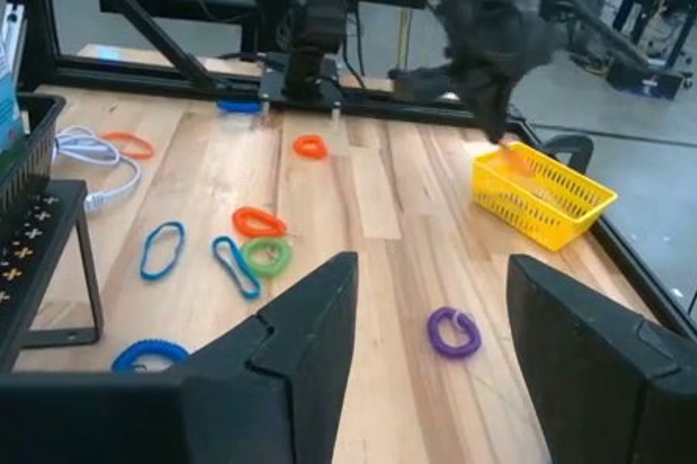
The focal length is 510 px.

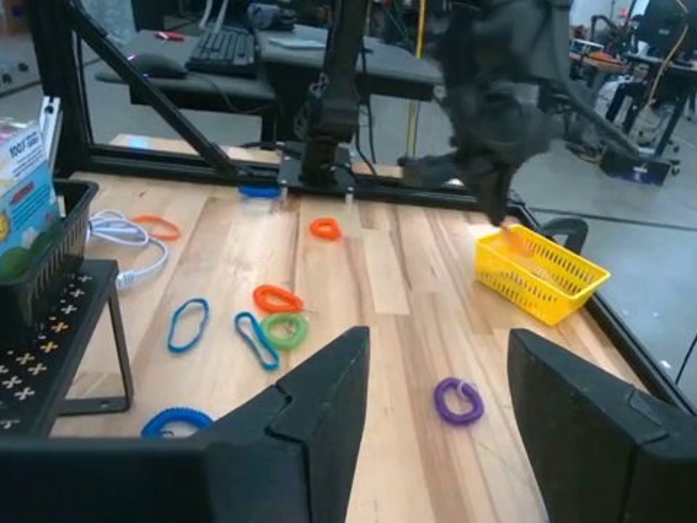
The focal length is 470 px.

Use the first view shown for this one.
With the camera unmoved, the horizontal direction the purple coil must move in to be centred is left.
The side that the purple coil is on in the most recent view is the right.
